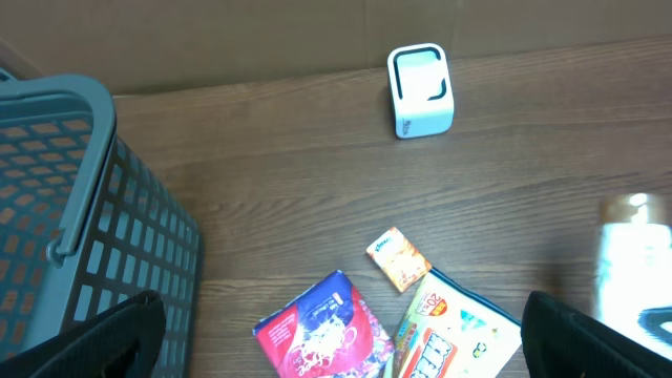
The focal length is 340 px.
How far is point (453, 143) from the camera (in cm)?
55.0
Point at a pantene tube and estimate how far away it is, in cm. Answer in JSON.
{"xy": [633, 282], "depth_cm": 30.9}
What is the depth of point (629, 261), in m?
0.31
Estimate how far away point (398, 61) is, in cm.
52.6
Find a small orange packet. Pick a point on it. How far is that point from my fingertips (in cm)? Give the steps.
Where the fingertips would meet: pixel (333, 310), depth ≈ 9.5 cm
Small orange packet: pixel (393, 252), depth ≈ 46.1 cm
Ahead = object depth − fingertip depth = 46.1 − 9.5 = 36.6 cm
Right of the fingertips ≈ 7.7 cm
Down from the fingertips ≈ 5.1 cm
Straight-line distance = √(ahead² + right² + down²) = √(36.6² + 7.7² + 5.1²) = 37.7 cm
